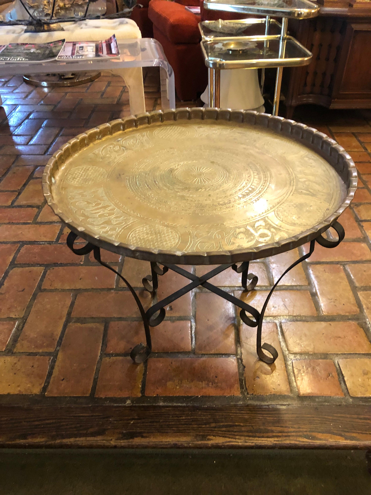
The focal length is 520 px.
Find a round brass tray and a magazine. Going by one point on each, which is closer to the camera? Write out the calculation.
Round brass tray: pixel (201, 185), depth ≈ 124.7 cm
Magazine: pixel (90, 49), depth ≈ 225.9 cm
Compare the depths: 124.7 < 225.9
Closer: round brass tray
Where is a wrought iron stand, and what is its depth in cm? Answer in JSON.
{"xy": [201, 281], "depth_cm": 131.5}
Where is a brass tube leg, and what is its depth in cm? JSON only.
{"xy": [279, 69], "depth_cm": 188.9}
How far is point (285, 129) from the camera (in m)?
1.399
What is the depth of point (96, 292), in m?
1.640
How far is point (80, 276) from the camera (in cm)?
169.1
